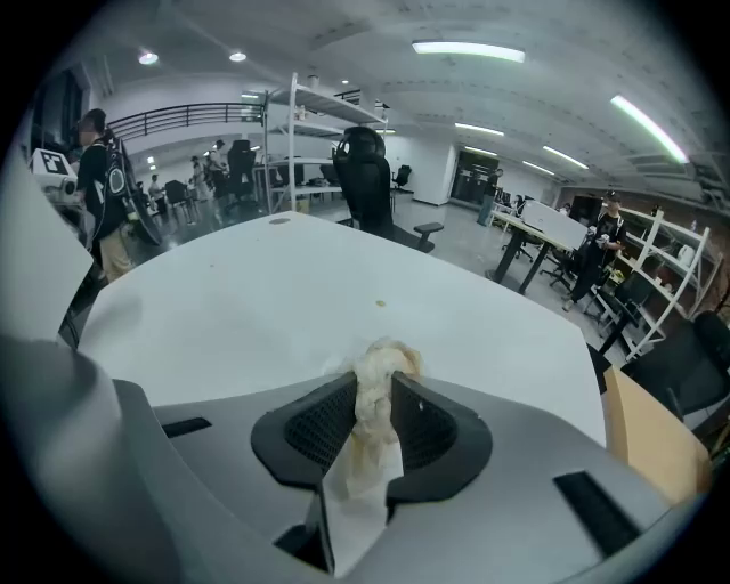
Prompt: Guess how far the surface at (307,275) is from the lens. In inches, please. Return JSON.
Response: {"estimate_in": 9.1}

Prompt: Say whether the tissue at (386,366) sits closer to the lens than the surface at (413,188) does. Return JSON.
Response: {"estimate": true}

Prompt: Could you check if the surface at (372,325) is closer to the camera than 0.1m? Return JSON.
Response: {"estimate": false}

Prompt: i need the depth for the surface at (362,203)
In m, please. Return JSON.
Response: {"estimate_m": 0.866}

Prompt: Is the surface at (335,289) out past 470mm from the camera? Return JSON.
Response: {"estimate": false}

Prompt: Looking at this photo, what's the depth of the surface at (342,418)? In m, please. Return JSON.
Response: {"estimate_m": 0.082}

